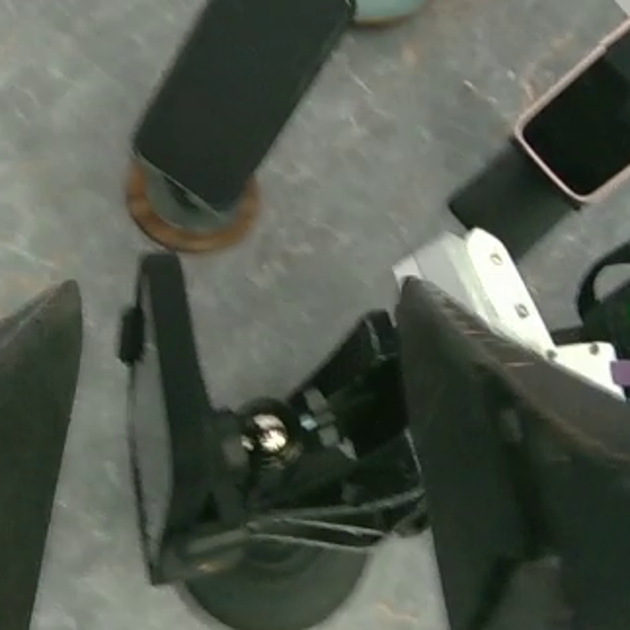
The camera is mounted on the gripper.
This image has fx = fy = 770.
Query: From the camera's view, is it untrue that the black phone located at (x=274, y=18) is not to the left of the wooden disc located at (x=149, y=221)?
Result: no
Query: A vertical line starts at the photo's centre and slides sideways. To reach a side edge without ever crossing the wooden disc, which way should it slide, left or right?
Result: right
